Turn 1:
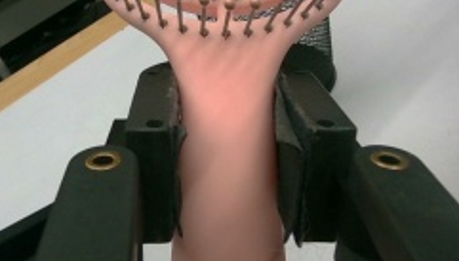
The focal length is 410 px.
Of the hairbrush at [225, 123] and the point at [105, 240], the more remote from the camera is the hairbrush at [225, 123].
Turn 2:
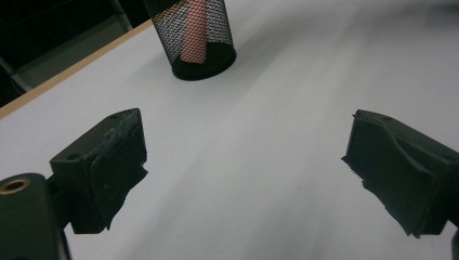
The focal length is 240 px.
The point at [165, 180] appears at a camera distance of 17.9 cm.
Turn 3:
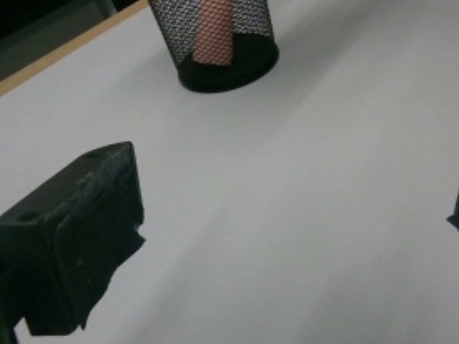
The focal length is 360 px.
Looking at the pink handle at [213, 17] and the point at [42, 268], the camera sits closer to the point at [42, 268].
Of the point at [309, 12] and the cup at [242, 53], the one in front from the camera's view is the cup at [242, 53].
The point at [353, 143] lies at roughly 19.4 cm from the camera.
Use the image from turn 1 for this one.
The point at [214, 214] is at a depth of 9.0 cm.
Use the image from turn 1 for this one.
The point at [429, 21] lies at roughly 31.4 cm from the camera.
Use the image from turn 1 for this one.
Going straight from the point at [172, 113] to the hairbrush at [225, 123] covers 1.5 cm.
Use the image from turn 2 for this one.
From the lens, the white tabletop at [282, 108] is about 20.8 cm away.
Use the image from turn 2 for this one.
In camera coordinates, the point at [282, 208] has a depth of 14.4 cm.
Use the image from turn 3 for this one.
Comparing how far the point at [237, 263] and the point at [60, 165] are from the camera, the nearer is the point at [237, 263].
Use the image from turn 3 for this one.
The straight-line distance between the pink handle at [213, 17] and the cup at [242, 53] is 3.3 cm.
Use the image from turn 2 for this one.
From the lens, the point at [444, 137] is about 15.5 cm away.
